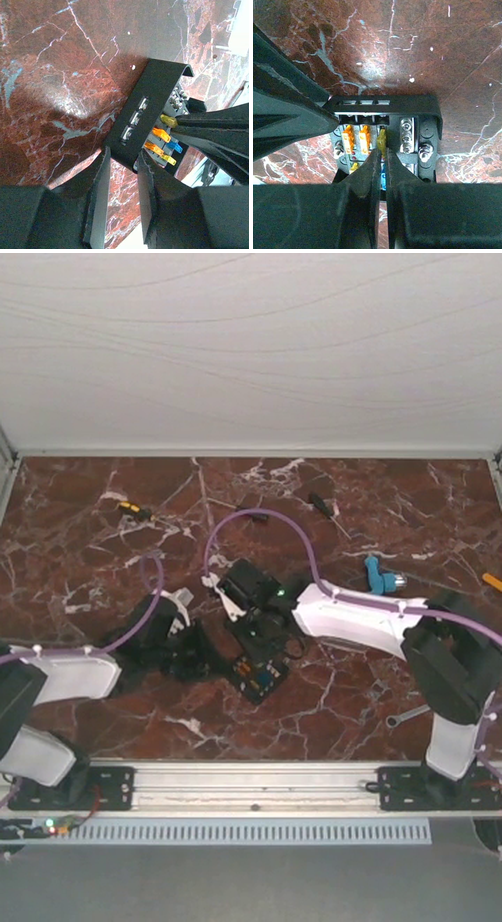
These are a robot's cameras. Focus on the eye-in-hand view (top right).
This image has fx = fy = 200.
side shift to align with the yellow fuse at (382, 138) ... 0.4 cm right.
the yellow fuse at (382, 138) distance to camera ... 14.2 cm.
